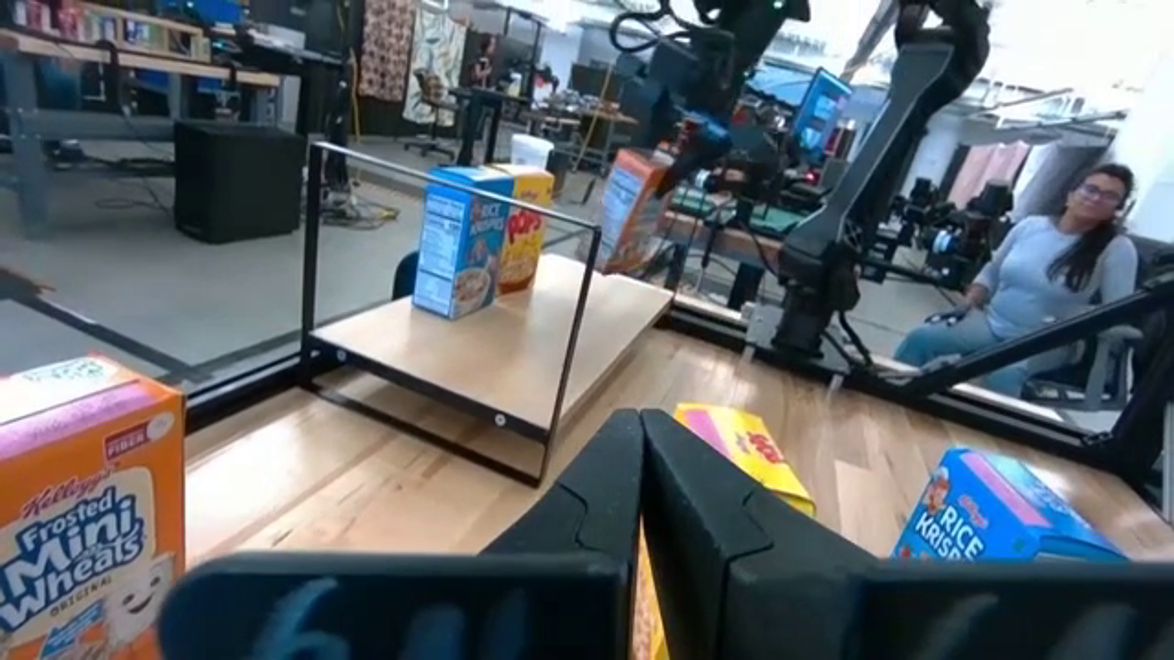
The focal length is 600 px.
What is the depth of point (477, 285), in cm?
52.8
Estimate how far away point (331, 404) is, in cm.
42.9
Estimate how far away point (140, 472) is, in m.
0.196
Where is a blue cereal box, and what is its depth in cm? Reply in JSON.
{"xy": [987, 514], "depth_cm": 26.6}
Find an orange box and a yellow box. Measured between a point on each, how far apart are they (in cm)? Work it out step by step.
Orange box: pixel (633, 209), depth ≈ 57.6 cm
Yellow box: pixel (532, 176), depth ≈ 56.5 cm
Difference in the image plane ≈ 10.1 cm
Depth difference = 57.6 - 56.5 = 1.1 cm
Total distance = √(difference in the image plane² + depth difference²) = √(10.1² + 1.1²) = 10.2 cm
